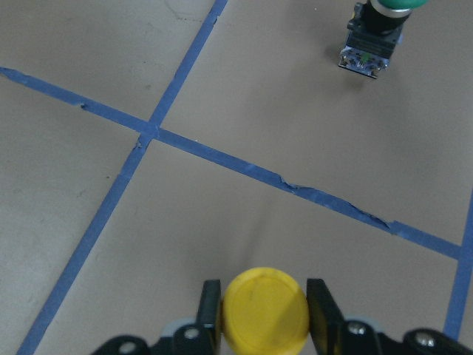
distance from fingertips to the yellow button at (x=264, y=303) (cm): 1.0
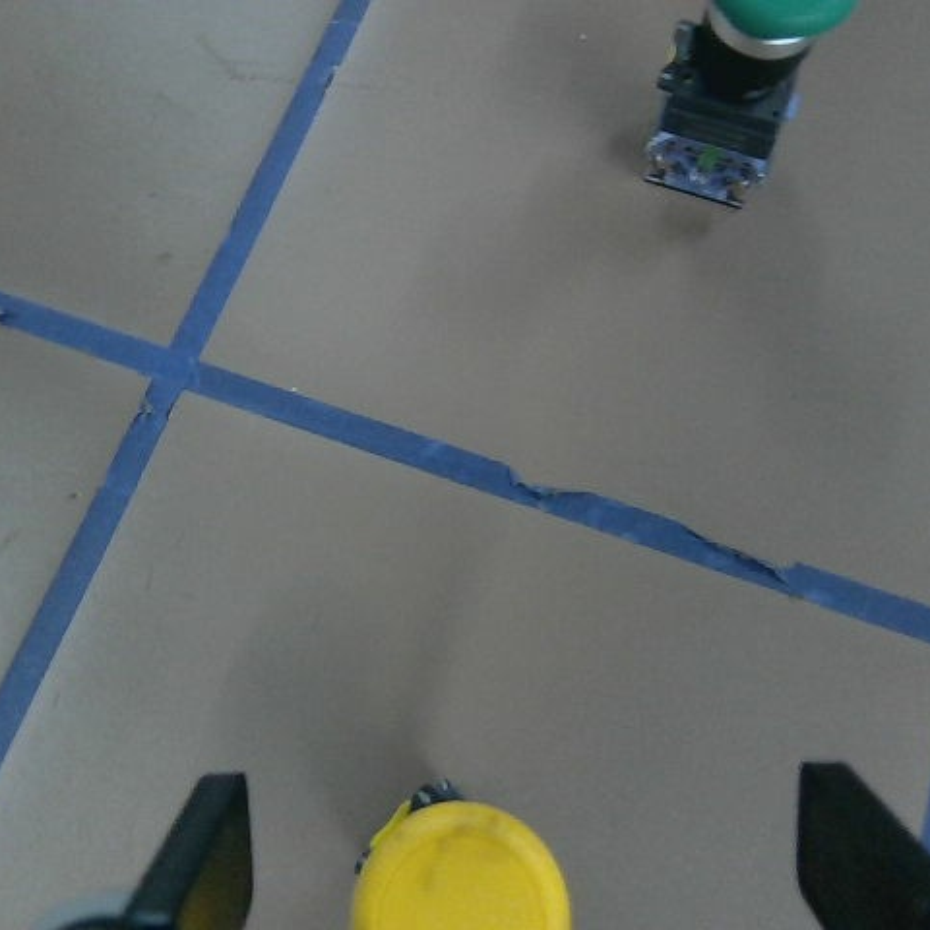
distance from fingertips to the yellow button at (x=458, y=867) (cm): 1.7
